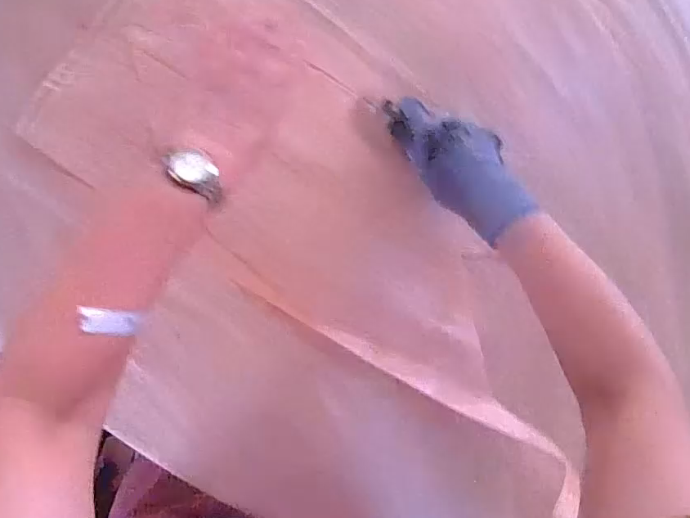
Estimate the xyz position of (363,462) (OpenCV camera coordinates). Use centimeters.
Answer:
(2.2, 23.6, 55.0)

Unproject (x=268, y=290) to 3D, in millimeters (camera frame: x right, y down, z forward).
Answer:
(-73, 30, 480)

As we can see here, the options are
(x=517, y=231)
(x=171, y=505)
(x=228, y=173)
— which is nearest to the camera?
(x=517, y=231)

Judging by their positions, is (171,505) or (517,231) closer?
(517,231)

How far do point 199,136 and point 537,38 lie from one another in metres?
0.44

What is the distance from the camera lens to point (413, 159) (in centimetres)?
48.9

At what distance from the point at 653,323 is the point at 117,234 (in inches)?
28.77

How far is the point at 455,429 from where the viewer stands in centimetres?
56.3

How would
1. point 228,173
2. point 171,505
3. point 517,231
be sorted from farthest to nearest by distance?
point 171,505 > point 228,173 > point 517,231

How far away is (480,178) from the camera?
0.45 meters

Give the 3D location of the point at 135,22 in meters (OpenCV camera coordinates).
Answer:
(-0.199, -0.228, 0.414)

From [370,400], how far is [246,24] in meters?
0.41

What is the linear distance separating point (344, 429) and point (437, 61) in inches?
16.62

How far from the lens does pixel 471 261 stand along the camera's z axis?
0.56 metres

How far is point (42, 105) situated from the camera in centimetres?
38.9

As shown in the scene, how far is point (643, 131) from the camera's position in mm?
642

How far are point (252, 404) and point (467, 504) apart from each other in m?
0.32

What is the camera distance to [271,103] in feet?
1.51

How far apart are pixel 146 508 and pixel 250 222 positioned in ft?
1.32

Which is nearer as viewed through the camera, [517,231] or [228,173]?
[517,231]

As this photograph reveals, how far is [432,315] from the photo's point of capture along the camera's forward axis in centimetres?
54.0

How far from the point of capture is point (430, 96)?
0.53 m
